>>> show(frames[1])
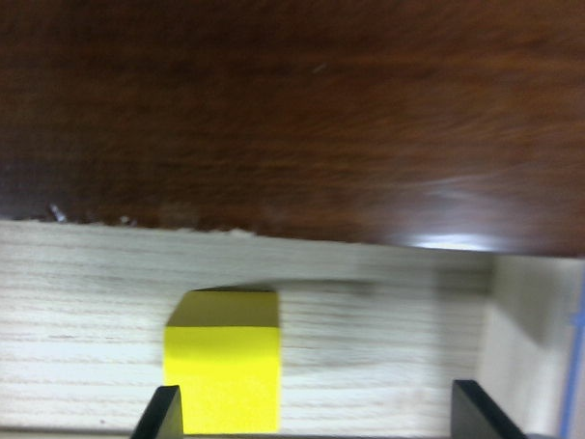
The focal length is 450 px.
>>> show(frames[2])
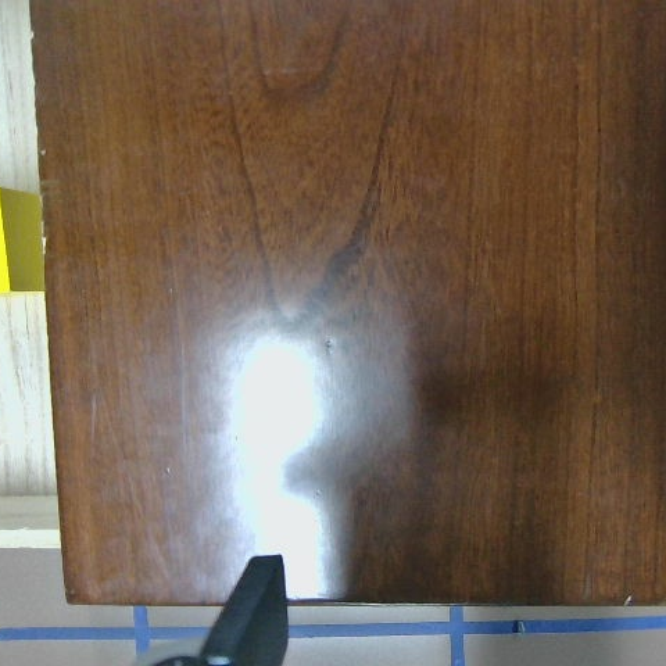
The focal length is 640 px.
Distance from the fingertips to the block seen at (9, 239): 27 centimeters.
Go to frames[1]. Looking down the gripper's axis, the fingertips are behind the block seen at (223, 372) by 3 centimeters.
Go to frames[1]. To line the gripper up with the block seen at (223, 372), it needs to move 4 centimeters left.
